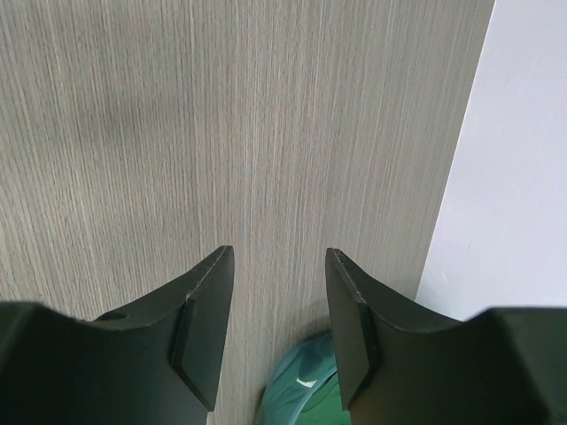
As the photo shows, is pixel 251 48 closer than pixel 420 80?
Yes

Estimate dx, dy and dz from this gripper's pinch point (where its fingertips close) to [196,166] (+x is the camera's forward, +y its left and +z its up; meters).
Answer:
(0.125, 0.067, 0.054)

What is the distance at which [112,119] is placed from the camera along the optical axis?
8.91 inches

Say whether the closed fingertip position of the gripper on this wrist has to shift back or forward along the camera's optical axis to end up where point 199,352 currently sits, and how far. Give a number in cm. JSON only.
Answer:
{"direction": "back", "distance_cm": 5.9}

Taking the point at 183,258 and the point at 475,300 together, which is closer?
the point at 183,258

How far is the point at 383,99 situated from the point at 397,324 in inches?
13.99

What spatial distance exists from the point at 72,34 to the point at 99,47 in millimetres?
15

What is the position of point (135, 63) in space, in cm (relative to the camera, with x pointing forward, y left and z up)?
(22.2, 9.6, 9.6)

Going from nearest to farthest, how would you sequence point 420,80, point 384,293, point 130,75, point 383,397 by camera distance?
1. point 383,397
2. point 384,293
3. point 130,75
4. point 420,80

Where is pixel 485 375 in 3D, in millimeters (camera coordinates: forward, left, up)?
(38, -22, -18)

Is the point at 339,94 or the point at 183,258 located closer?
the point at 183,258

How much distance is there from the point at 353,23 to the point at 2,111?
0.28 meters

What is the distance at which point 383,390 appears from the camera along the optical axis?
70mm

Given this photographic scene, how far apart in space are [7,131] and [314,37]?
0.23m

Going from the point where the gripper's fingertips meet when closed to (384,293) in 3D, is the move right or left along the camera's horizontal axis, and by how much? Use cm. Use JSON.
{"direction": "right", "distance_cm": 2.9}

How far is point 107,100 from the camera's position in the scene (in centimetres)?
22.0

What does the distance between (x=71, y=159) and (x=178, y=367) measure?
0.649 feet

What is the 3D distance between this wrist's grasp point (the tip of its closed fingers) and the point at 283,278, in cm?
24.4

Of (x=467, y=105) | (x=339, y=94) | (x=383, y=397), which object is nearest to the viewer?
(x=383, y=397)

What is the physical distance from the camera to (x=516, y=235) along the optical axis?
47.2 cm

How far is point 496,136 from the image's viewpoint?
1.545 feet

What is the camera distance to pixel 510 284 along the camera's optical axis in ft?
1.60

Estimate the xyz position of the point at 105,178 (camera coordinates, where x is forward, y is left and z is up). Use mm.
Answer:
(237, 123, 23)

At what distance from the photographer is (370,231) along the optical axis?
0.46 metres

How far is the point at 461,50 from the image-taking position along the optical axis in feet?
1.43

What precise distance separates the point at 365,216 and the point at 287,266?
0.13m

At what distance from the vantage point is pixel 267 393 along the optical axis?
1.392 ft
